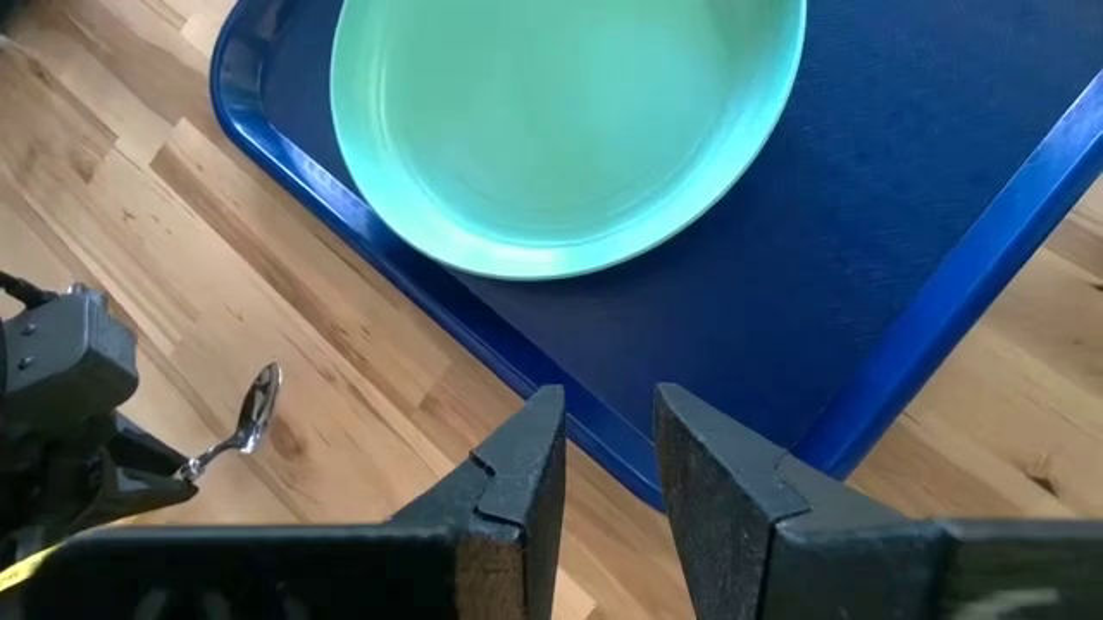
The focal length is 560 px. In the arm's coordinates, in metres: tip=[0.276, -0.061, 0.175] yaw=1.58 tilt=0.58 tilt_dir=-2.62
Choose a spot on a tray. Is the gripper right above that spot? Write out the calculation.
Tray: at (798, 310)
Where the gripper would land: (694, 396)
Offset right in the image ≈ 0.052 m
Offset up in the image ≈ 0.043 m
Image right, in the arm's axes = (cos(yaw), sin(yaw)) = (cos(1.58), sin(1.58)) = (-0.009, 1.000)
Image up, in the arm's axes = (-sin(yaw), cos(yaw)) = (-1.000, -0.009)
Move = offset right × image right + offset up × image up = 0.052 × (-0.009, 1.000) + 0.043 × (-1.000, -0.009) = (-0.043, 0.052) m
New position = tip + move = (0.276, -0.061) + (-0.043, 0.052) = (0.233, -0.009) m
Distance to move = √((-0.043)² + 0.052²) = 0.067 m
Lined up (within 0.02 m)? 0.067 ≥ 0.02, so no
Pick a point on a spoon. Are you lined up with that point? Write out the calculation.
Spoon: at (259, 405)
Where the gripper would land: (694, 396)
Offset right in the image ≈ -0.263 m
Offset up in the image ≈ -0.008 m
Image right, in the arm's axes = (cos(yaw), sin(yaw)) = (cos(1.58), sin(1.58)) = (-0.009, 1.000)
Image up, in the arm's axes = (-sin(yaw), cos(yaw)) = (-1.000, -0.009)
Move = offset right × image right + offset up × image up = -0.263 × (-0.009, 1.000) + (-0.008) × (-1.000, -0.009) = (0.010, -0.263) m
New position = tip + move = (0.276, -0.061) + (0.010, -0.263) = (0.286, -0.324) m
Distance to move = √(0.010² + (-0.263)²) = 0.263 m
Lined up (within 0.02 m)? 0.263 ≥ 0.02, so no
